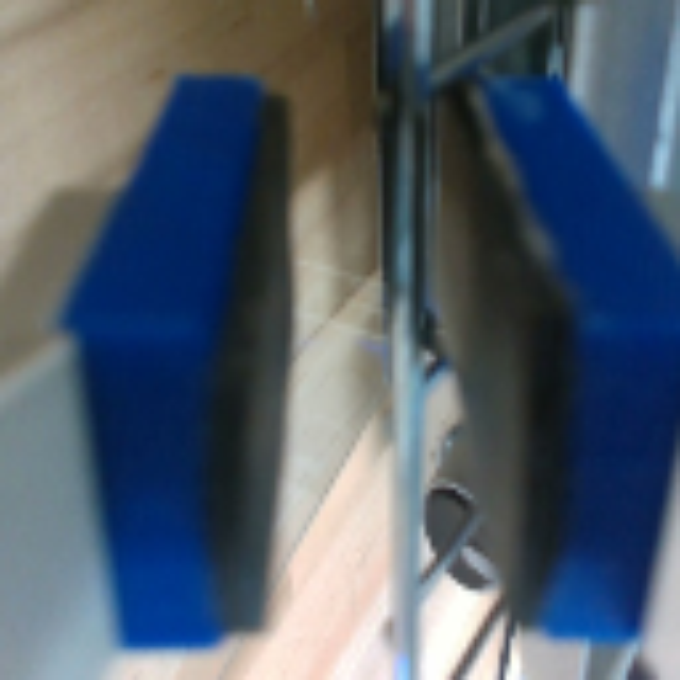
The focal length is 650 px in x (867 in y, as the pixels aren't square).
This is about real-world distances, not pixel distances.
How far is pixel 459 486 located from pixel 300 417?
55 millimetres

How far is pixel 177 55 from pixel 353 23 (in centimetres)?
6.4

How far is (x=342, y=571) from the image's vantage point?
269 mm

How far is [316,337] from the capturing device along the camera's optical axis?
8.34 inches

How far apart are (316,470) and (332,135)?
0.085 metres

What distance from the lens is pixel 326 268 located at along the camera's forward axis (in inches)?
8.24

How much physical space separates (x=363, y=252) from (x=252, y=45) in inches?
2.89

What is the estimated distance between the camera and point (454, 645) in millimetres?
422

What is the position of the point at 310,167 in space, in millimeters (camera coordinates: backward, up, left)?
(-193, 38, 9)

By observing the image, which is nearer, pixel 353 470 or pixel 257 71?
pixel 257 71

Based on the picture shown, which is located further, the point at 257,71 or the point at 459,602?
the point at 459,602

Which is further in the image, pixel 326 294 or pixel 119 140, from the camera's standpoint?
pixel 326 294

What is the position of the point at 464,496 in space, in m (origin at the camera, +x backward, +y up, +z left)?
(-0.212, -0.038, -0.040)

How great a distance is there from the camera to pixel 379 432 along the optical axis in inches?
10.66

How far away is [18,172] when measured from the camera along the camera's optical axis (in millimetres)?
124

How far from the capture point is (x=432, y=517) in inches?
8.89

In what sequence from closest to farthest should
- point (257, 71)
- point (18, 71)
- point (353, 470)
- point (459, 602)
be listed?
point (18, 71) < point (257, 71) < point (353, 470) < point (459, 602)

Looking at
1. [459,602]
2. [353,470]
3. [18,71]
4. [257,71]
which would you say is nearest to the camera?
[18,71]

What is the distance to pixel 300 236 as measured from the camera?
196mm

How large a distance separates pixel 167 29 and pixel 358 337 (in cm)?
10.8

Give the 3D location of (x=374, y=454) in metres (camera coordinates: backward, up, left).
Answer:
(-0.271, -0.036, -0.014)

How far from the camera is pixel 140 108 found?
14.3cm

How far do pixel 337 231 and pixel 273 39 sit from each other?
5.3cm
